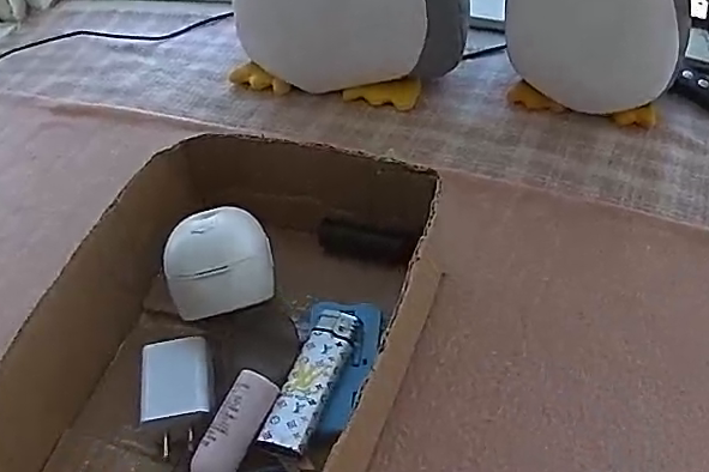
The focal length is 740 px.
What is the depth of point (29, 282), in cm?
43.6
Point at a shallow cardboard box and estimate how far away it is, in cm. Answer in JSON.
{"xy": [31, 361], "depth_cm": 33.3}
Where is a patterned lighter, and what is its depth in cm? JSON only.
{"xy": [313, 385], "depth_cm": 33.9}
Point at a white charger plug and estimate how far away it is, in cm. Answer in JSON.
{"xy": [178, 379], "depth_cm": 34.7}
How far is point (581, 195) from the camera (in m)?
0.441
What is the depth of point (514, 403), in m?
0.353
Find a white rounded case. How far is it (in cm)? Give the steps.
Position in the image: (217, 265)
Edges: (163, 274), (271, 249)
Span in the image = √((271 − 163)² + (274 − 249)²) = 111 px
True span ≈ 5.4 cm
Depth = focal length × true span ÷ span in the image = 740 × 5.4 ÷ 111 = 36.0 cm
